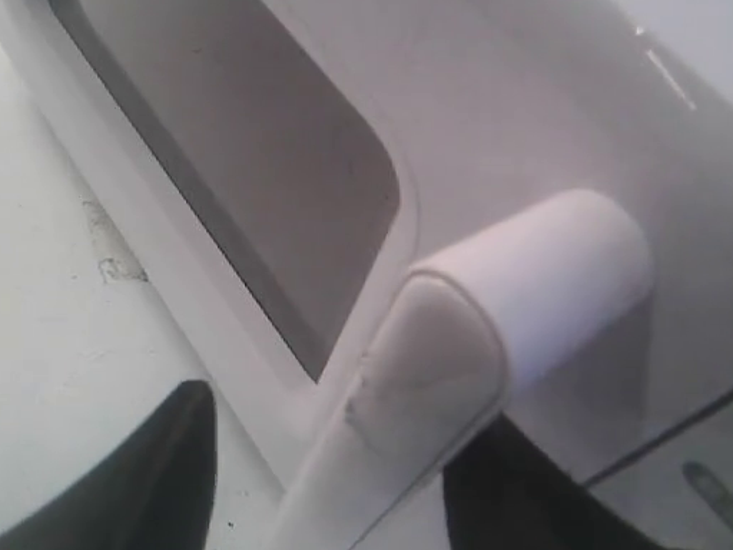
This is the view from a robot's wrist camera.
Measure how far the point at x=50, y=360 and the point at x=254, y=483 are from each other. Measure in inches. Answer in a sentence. As the crow flies, the point at x=50, y=360 to the point at x=254, y=483 is 4.2 inches.
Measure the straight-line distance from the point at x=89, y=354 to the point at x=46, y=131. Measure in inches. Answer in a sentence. The point at x=89, y=354 and the point at x=46, y=131 sit about 5.5 inches from each other.
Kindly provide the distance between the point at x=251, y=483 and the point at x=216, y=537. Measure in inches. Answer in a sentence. The actual distance between the point at x=251, y=483 and the point at x=216, y=537 is close to 1.0 inches.
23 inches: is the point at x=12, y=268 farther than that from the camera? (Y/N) N
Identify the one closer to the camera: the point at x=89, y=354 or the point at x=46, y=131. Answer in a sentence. Weighing the point at x=89, y=354 against the point at x=46, y=131 for camera distance, the nearer is the point at x=89, y=354.
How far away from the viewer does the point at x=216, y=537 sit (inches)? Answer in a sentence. The z-distance from the camera to the point at x=216, y=537 is 11.1 inches.
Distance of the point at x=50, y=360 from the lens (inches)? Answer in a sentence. The point at x=50, y=360 sits 12.2 inches from the camera.
